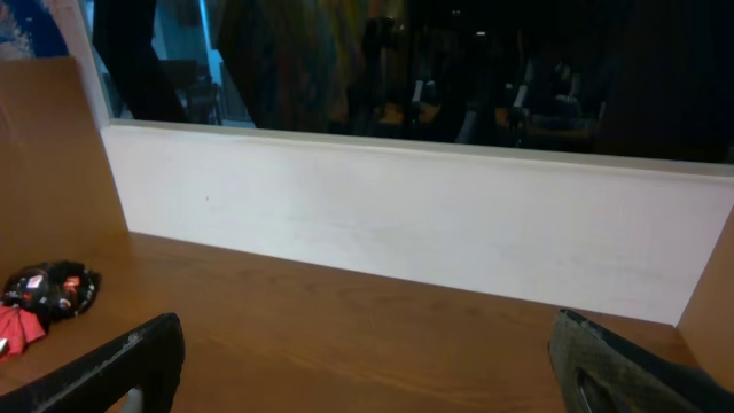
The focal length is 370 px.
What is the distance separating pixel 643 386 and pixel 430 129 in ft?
2.845

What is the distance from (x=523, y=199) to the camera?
85.1cm

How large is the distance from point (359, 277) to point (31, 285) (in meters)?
0.788

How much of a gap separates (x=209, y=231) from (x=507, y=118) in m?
0.924

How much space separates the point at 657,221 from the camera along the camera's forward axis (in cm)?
78.6

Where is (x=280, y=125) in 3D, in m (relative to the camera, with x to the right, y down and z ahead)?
(-0.225, -0.214, 1.006)

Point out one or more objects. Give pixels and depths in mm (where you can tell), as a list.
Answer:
- low white wall (403, 218): 961 mm
- dark window (403, 69)

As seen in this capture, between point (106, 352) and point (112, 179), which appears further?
point (112, 179)

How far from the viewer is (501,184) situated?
853mm

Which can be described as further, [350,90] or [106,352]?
[350,90]

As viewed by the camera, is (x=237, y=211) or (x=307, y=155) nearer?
(x=307, y=155)

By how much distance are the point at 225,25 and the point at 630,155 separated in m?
0.995

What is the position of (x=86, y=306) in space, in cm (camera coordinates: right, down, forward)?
(-68.6, 25.2, 91.2)

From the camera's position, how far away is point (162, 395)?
8.6 centimetres

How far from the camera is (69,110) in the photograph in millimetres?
1027

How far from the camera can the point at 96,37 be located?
1042mm

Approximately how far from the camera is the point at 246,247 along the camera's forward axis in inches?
45.58

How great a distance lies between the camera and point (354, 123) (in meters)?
0.945
